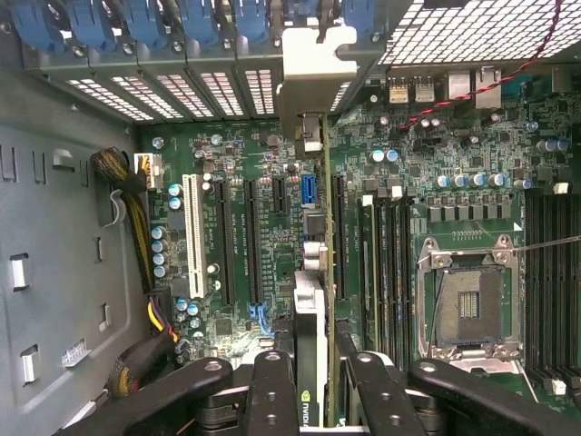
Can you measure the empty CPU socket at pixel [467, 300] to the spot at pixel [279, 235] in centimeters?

The distance from the empty CPU socket at pixel [467, 300] to the spot at pixel [279, 235] is 14.8 centimetres.

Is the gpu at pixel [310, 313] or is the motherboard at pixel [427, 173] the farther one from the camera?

Comparing the gpu at pixel [310, 313] with the motherboard at pixel [427, 173], the object at greater depth is the motherboard.

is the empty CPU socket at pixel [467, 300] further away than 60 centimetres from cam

No

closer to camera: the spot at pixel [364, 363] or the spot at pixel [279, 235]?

Of the two, the spot at pixel [364, 363] and the spot at pixel [279, 235], the one nearest the camera is the spot at pixel [364, 363].

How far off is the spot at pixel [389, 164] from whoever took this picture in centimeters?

The range from the camera to the spot at pixel [389, 164] is 25.8 centimetres.

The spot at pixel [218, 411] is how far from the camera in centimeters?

From the look of it, the spot at pixel [218, 411] is 9.2 centimetres from the camera.

